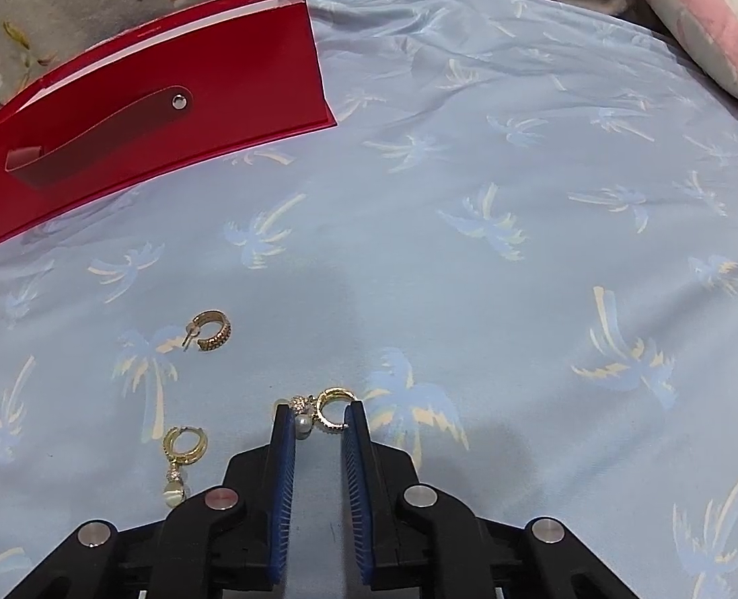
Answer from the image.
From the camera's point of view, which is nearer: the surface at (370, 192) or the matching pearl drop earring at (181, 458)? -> The matching pearl drop earring at (181, 458)
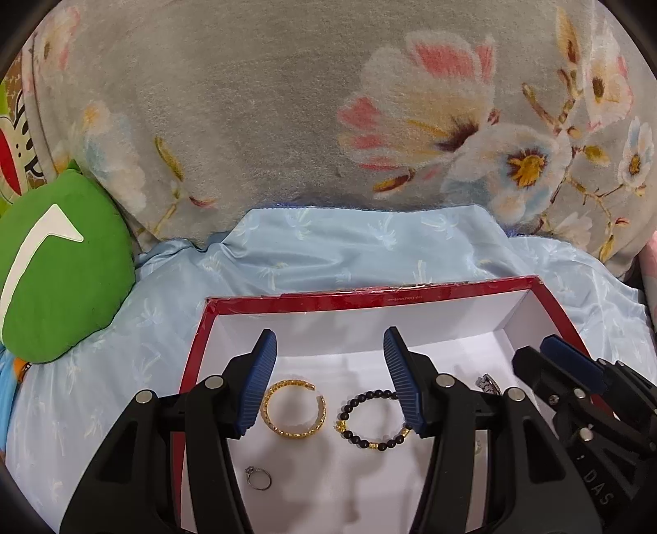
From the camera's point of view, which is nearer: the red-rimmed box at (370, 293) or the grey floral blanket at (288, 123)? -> The red-rimmed box
